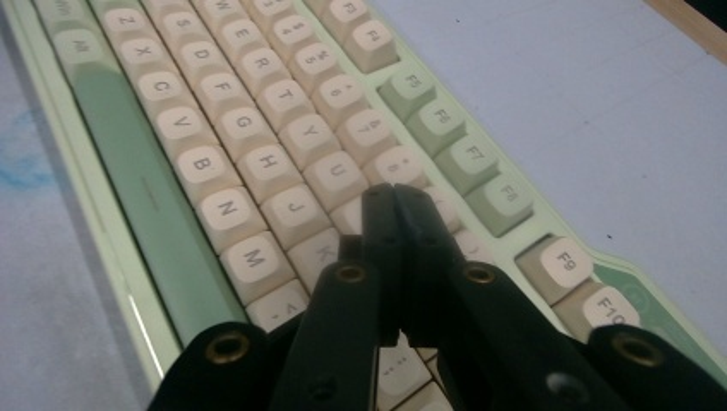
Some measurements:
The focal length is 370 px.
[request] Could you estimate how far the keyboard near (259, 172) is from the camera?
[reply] 4.9 in
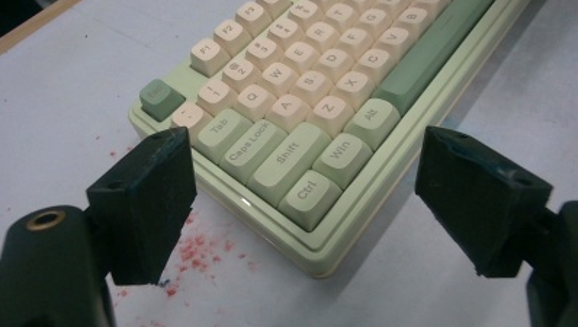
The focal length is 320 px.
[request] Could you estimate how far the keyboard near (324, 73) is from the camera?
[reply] 6.4 in
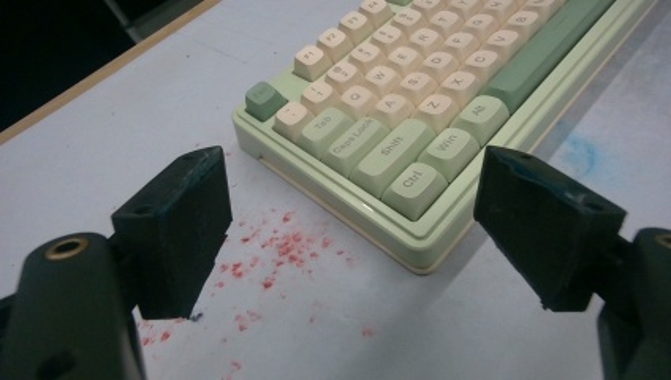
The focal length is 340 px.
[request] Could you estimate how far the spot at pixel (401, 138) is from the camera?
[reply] 6.0 in
